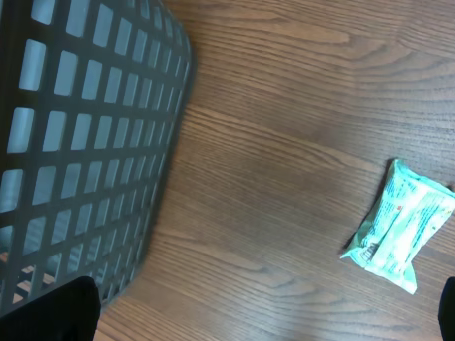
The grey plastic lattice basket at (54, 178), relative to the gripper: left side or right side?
left
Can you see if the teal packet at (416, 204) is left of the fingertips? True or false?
false
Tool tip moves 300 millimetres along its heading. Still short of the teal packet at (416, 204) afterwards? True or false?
false
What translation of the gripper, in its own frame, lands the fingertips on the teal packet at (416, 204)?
16.1 centimetres right, 9.9 centimetres down, 22.4 centimetres forward
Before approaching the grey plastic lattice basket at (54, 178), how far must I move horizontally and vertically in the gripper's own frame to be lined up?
13.8 centimetres left, 2.0 centimetres down
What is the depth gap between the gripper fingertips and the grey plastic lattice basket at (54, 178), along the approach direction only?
approximately 12.2 centimetres
